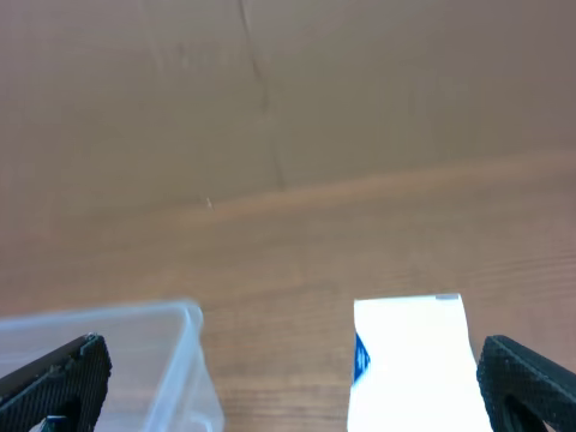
When you look at this photo, can you tell me which of the two, the spot at x=479, y=251 or the spot at x=289, y=240, is positioned farther away from the camera that took it?
Answer:
the spot at x=289, y=240
When you look at this photo, can you tell me which of the two, the spot at x=115, y=283 or the spot at x=221, y=67, is positioned farther away from the camera that took it?
Answer:
the spot at x=221, y=67
When you look at this photo, can you tell me which of the two, the spot at x=57, y=23 or the spot at x=481, y=318, is positioned farther away from the camera that took it?
Answer:
the spot at x=57, y=23
need distance the spot at x=221, y=67 to the spot at x=57, y=23
Answer:
244 mm
Measure the straight-line distance from the spot at x=479, y=251 to the spot at x=115, y=283.
Answer:
424 mm
what depth is the spot at x=113, y=210 at
Answer:
695 mm
What's the length of the vector from the spot at x=113, y=210 to the spot at x=289, y=240?
Answer:
376 mm
